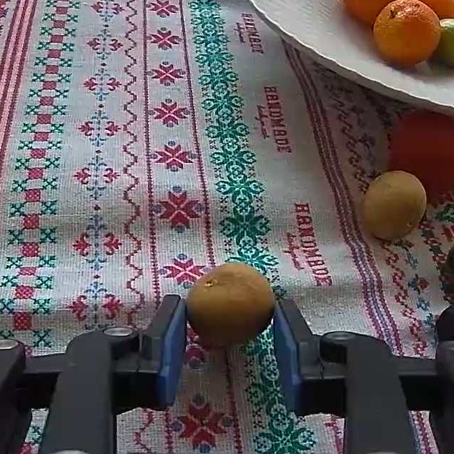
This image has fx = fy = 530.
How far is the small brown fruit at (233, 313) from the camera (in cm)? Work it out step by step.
True size: about 2.4 cm
Opposite edges: (211, 269), (247, 341)
Size in the image = sqrt((247 - 211)^2 + (341 - 269)^2) = 80 px
Depth = focal length * true size / size in the image = 530 * 2.4 / 80 = 15.9 cm
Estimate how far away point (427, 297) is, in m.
0.19
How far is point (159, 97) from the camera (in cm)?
24.8
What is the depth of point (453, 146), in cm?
21.2
